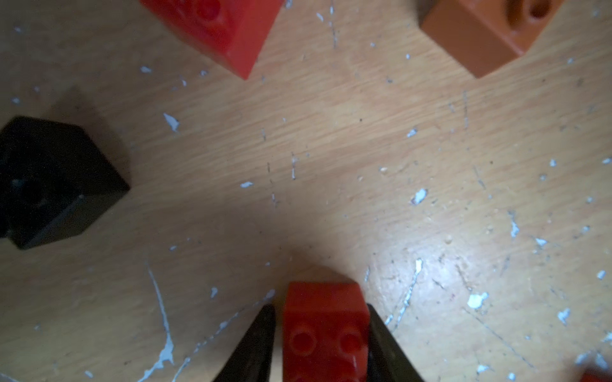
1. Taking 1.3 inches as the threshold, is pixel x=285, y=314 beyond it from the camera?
yes
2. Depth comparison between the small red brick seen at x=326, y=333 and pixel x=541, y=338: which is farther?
Pixel x=541, y=338 is the farther one.
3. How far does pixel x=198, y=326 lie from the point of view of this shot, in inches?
Roughly 3.8 inches from the viewpoint.
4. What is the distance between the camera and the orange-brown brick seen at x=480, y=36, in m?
Around 0.072 metres.
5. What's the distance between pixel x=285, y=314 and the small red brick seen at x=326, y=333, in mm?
16 millimetres or so.
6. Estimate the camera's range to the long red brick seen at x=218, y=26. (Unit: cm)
6.3 centimetres or so.
